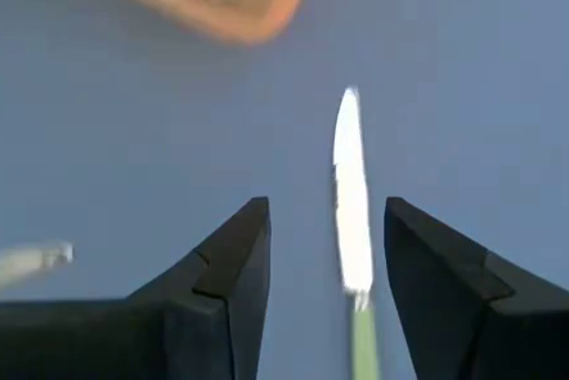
Estimate the distance between the fingertips and the knife at (349, 157). (in metres) Leave out the unit.
0.143
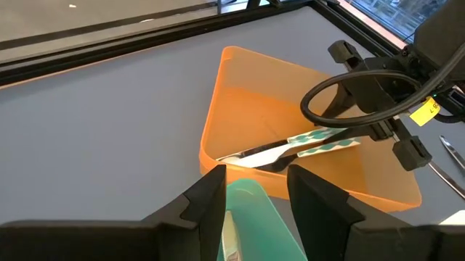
Estimate the distance between the fingertips and the teal tray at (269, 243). (in metres) Leave out the unit.
0.145
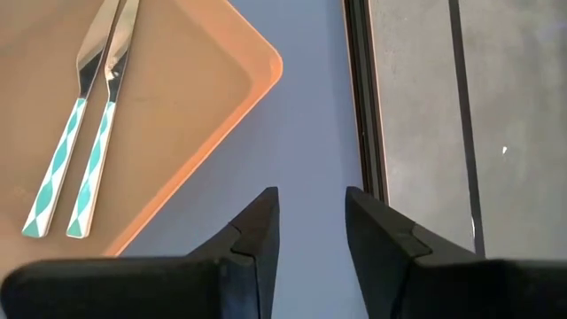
Estimate the distance between the fingertips and the pale green-handled utensil at (91, 51). (in metres) Leave out the unit.
0.256
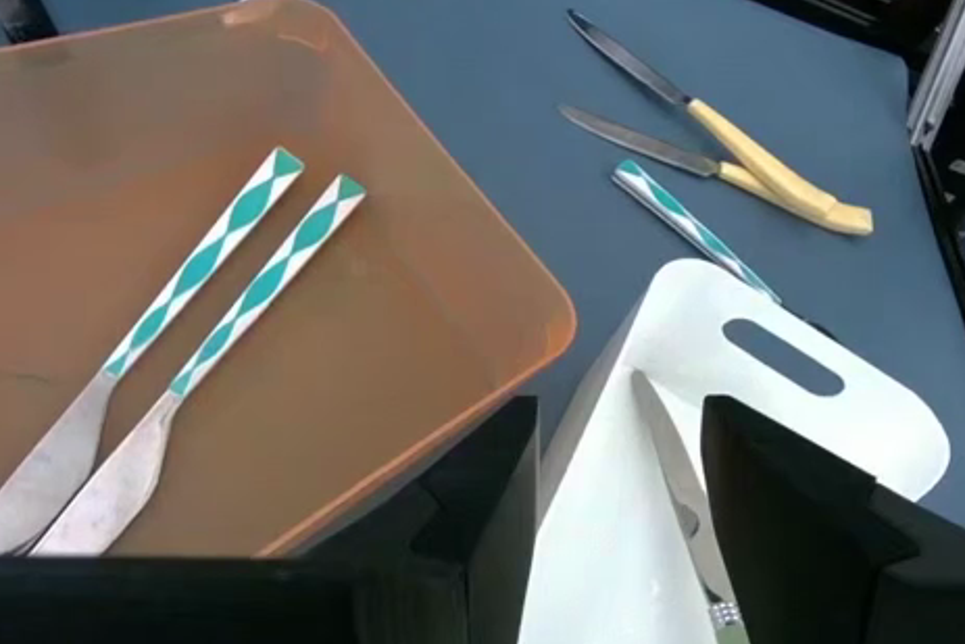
Estimate the distance between the fingertips and the pale yellow handle at (849, 217). (in metres) Leave out the unit.
0.376
